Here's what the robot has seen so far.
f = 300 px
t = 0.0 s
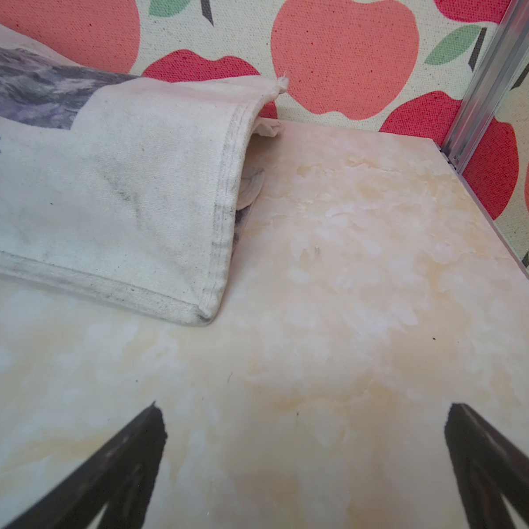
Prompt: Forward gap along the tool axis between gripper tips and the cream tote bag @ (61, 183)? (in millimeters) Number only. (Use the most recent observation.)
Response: 106

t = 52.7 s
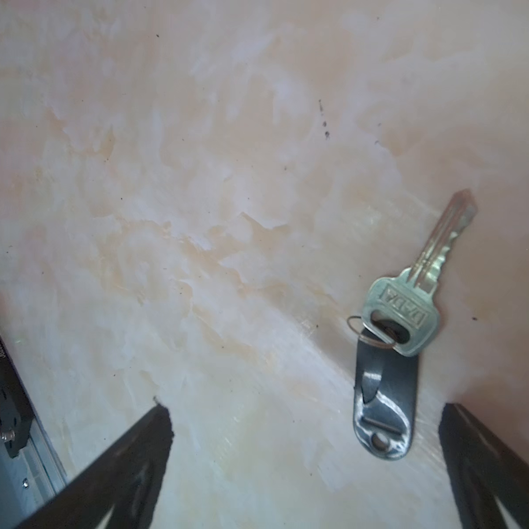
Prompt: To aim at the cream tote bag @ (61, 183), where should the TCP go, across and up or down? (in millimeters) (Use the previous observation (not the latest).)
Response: left: 136, up: 45

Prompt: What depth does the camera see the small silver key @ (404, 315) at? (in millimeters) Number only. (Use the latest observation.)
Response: 106

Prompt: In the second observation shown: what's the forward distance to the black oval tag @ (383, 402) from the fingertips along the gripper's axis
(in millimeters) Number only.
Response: 13

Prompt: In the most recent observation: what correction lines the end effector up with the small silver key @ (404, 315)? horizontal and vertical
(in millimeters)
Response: right: 37, up: 21

